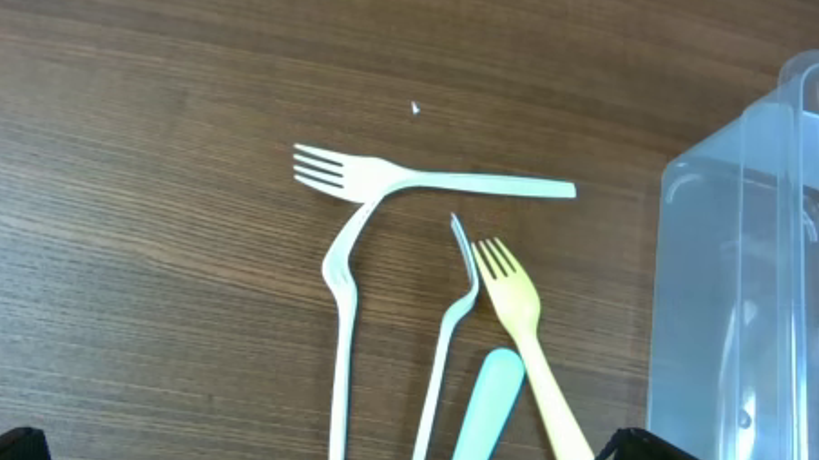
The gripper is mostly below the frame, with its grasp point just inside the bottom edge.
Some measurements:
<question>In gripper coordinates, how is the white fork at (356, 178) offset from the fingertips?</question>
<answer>1.1 cm to the right, then 3.5 cm down, then 23.8 cm forward</answer>
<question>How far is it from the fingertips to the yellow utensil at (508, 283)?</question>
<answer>Roughly 24.1 cm</answer>
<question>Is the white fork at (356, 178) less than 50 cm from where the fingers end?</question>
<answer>Yes</answer>
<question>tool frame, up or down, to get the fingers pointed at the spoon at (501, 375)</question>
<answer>Down</answer>
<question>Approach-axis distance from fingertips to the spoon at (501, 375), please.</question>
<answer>Roughly 17.4 cm</answer>
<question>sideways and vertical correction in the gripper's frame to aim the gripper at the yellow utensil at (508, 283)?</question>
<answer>9.3 cm to the right, then 8.4 cm down</answer>
